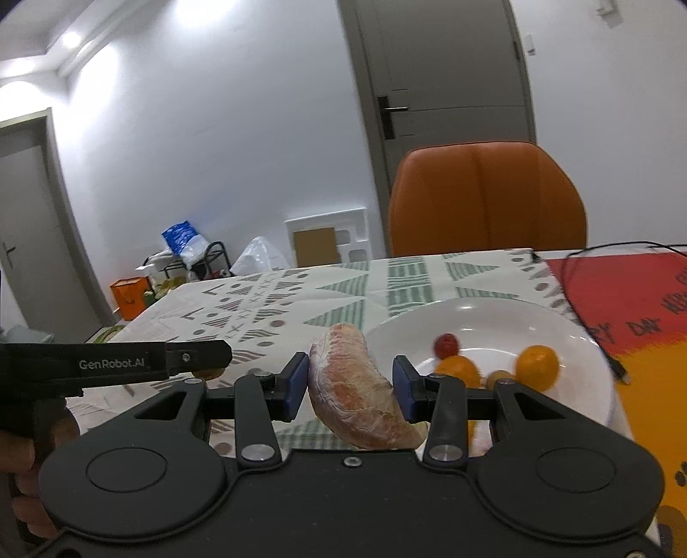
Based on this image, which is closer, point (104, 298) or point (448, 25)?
point (448, 25)

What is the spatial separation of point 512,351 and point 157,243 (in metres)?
2.332

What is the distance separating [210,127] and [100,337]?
1889mm

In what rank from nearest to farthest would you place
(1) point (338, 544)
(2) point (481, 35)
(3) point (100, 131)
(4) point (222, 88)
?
(1) point (338, 544), (2) point (481, 35), (4) point (222, 88), (3) point (100, 131)

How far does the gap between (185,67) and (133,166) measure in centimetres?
78.7

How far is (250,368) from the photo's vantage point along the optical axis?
1.031 feet

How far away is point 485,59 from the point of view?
47.65 inches

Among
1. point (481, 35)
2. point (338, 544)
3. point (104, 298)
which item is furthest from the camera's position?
point (104, 298)

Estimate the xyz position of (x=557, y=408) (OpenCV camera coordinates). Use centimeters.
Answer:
(5.4, 3.3, 6.7)

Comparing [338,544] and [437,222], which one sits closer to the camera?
[338,544]

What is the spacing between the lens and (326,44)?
130.2cm

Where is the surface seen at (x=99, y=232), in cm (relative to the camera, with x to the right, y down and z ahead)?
(-210.2, -42.5, 202.8)

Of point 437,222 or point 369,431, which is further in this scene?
point 437,222

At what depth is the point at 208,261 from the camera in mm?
1779

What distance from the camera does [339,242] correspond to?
1.752 metres

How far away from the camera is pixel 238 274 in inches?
67.90

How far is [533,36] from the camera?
956mm

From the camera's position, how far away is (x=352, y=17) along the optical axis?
1210 millimetres

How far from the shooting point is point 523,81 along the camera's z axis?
3.977 feet

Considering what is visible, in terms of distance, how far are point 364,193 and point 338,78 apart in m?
0.634

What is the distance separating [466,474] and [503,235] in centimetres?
73.8

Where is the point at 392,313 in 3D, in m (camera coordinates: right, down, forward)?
(0.045, 0.033, 0.360)

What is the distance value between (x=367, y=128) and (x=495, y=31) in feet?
2.939
